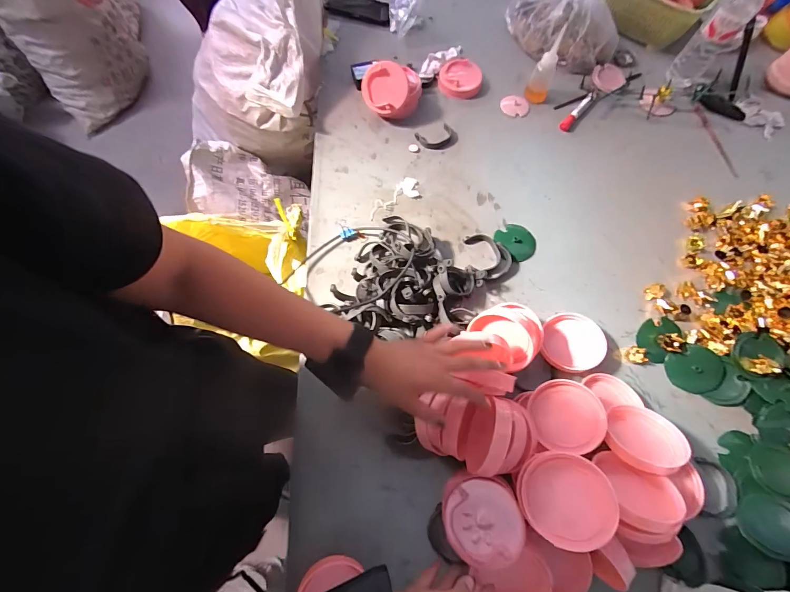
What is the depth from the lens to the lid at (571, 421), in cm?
48.8
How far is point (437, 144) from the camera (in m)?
0.752
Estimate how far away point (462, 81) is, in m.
0.794
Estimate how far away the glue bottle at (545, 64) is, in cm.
73.9
